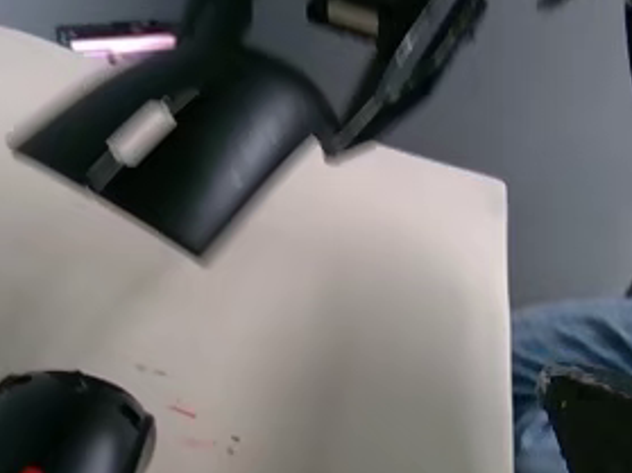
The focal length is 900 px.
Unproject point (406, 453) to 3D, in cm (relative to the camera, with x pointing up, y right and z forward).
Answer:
(-9.0, 3.8, 37.3)

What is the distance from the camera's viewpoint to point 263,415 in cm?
36.6

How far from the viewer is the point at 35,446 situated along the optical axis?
26.7cm

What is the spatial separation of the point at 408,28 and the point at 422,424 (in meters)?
0.179

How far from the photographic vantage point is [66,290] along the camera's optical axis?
40.8 cm

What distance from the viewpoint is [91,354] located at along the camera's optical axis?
0.365m

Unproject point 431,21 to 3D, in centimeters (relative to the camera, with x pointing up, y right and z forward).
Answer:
(6.9, 3.7, 30.5)

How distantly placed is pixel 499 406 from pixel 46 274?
0.740ft

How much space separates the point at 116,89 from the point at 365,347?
0.734 feet

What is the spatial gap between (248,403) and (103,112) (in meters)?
0.154

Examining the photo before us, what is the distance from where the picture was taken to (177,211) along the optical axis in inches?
10.75

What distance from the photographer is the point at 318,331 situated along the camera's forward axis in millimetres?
450

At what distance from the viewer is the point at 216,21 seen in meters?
0.300

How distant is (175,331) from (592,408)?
0.322m

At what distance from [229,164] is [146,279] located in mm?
182

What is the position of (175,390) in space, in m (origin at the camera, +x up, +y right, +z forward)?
(-0.064, -0.057, 0.362)

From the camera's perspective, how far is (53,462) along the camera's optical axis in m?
0.264

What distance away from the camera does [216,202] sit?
279 millimetres
